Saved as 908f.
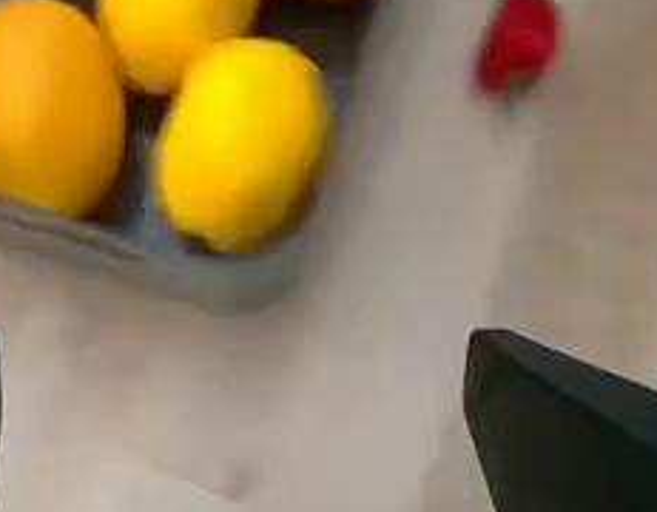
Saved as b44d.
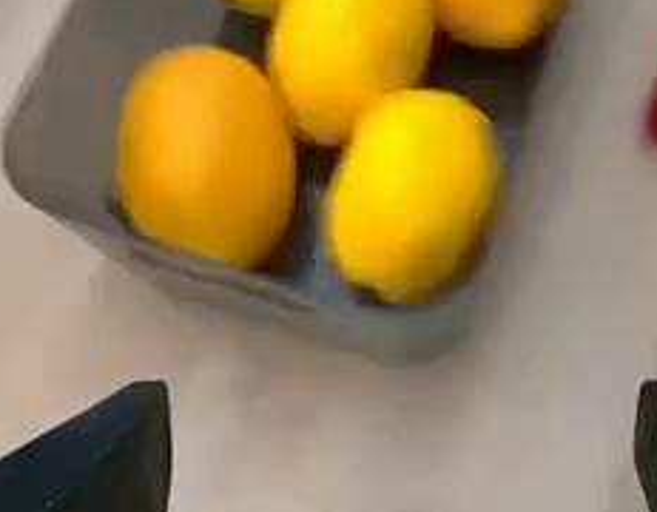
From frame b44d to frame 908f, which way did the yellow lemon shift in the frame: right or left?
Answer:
left
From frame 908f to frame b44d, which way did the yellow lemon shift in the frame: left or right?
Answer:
right
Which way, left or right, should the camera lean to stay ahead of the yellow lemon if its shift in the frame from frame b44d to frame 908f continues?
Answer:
left
